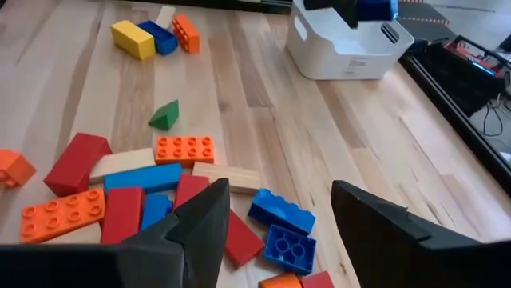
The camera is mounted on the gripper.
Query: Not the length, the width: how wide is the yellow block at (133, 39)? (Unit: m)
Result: 0.039 metres
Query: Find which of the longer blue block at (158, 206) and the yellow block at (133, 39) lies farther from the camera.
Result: the yellow block
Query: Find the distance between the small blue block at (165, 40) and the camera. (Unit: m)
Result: 0.412 metres
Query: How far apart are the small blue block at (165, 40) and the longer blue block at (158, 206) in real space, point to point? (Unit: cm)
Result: 29.0 centimetres
